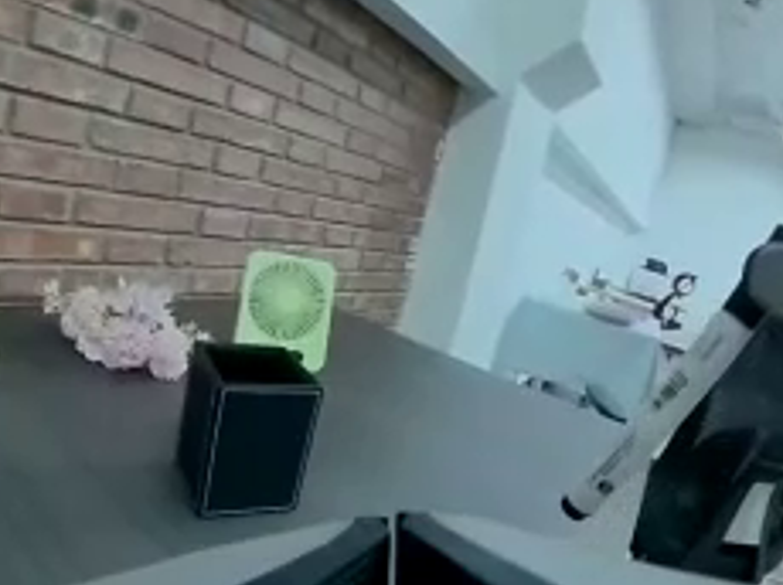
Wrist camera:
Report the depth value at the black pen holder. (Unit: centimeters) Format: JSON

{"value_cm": 37.3}

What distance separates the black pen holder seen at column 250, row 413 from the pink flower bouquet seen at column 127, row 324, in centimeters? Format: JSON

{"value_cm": 28.5}

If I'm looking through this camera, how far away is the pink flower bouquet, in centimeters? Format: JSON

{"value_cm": 56.3}

